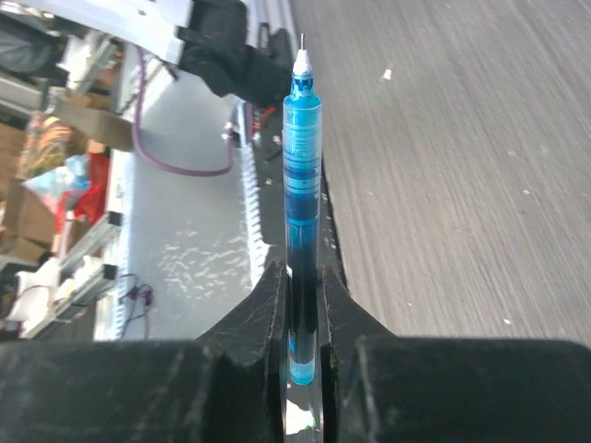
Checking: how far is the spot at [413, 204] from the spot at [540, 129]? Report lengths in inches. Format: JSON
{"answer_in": 4.4}
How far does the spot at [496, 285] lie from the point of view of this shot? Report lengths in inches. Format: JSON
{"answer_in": 11.1}
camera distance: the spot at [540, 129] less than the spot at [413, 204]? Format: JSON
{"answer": true}
